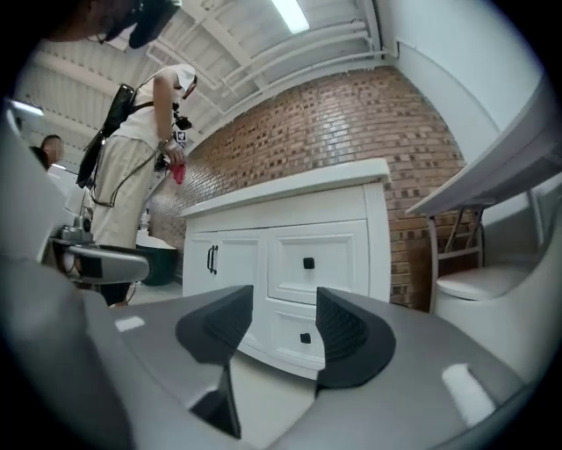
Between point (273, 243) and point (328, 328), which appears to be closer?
point (328, 328)

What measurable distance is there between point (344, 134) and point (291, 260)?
3.132 feet

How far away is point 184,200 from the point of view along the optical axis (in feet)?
6.638

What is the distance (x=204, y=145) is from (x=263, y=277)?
2702 mm

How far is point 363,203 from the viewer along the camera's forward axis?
30.7 centimetres

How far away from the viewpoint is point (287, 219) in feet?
1.346

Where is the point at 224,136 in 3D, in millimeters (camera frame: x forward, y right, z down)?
(1686, -862, -1297)

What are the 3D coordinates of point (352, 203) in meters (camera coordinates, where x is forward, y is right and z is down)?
(0.321, 0.184, -0.052)

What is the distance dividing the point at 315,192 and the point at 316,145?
29.48 inches

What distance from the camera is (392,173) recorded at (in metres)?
0.633

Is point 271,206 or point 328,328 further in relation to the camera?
point 271,206

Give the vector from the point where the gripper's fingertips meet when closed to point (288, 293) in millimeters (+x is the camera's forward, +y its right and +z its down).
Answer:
(258, 26, 152)

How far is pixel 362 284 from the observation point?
10.89 inches

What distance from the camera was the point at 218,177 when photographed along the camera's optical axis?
1.518m

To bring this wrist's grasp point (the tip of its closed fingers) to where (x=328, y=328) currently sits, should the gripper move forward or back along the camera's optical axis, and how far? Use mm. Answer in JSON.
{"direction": "back", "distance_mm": 22}

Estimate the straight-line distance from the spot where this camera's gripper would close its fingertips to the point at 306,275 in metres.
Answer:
0.275

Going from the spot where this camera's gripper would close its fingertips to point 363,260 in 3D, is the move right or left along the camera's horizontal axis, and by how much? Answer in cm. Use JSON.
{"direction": "right", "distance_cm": 20.5}

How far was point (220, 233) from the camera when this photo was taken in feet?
1.853

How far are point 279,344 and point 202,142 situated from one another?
3107mm

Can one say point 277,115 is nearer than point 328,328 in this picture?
No

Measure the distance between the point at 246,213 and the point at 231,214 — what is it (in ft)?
0.297

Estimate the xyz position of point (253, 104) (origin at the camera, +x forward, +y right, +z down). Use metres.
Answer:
(1.437, -0.393, -1.637)

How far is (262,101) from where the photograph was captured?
4.499ft

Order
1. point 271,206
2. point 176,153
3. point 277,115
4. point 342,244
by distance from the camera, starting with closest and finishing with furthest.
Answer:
1. point 342,244
2. point 271,206
3. point 176,153
4. point 277,115

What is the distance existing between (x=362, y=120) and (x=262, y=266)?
3.766 feet

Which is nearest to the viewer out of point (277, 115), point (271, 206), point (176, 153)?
point (271, 206)

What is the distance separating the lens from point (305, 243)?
1.215ft
